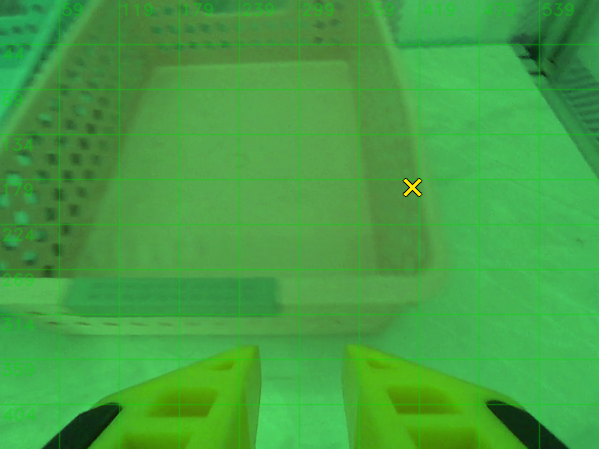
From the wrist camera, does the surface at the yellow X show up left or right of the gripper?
right
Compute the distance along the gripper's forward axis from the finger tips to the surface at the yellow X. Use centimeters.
9.3 cm
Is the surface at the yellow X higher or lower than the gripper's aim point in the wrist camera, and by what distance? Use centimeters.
up 1.3 cm
